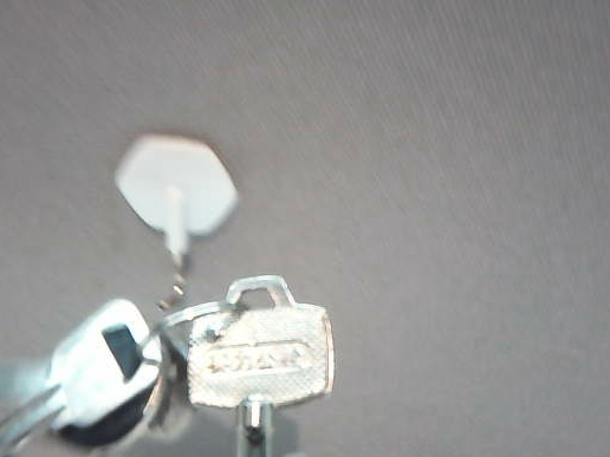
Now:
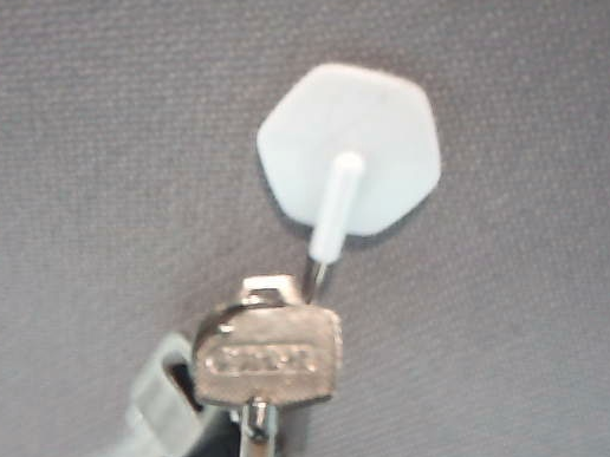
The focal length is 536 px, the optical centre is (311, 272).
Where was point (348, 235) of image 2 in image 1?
[190, 235]
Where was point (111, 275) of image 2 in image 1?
[45, 270]
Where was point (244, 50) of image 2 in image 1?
[94, 131]
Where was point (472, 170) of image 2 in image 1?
[256, 189]
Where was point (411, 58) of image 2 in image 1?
[197, 129]
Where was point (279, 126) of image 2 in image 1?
[126, 174]
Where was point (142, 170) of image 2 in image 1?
[49, 204]
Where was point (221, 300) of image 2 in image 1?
[121, 280]
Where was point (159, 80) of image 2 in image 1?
[47, 151]
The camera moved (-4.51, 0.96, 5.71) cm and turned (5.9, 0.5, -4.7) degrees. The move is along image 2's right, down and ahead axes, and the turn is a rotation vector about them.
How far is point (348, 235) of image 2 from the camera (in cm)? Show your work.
In image 1: (190, 235)
Lens distortion: small
With the camera's turn undone = (190, 235) rotated by (-5.9, -0.5, 4.7) degrees = (187, 280)
Parallax in x = 187 − 348 = -161 px
Pixels from centre = 187 − 311 = -124 px
Depth = (focal length × move right − pixels from centre × move ahead) / parallax = (536 × (-4.51) − (-124) × 5.71) / (-161) = (-2417.36 − (-708.04)) / (-161) = -1709.32 / (-161) = 10.6 cm
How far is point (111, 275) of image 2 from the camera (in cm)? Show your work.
In image 1: (45, 270)
Lens distortion: small
With the camera's turn undone = (45, 270) rotated by (-5.9, -0.5, 4.7) degrees = (37, 303)
Parallax in x = 37 − 111 = -74 px
Pixels from centre = 37 − 311 = -274 px
Depth = (focal length × move right − pixels from centre × move ahead) / parallax = (536 × (-4.51) − (-274) × 5.71) / (-74) = (-2417.36 − (-1564.54)) / (-74) = -852.82 / (-74) = 11.5 cm
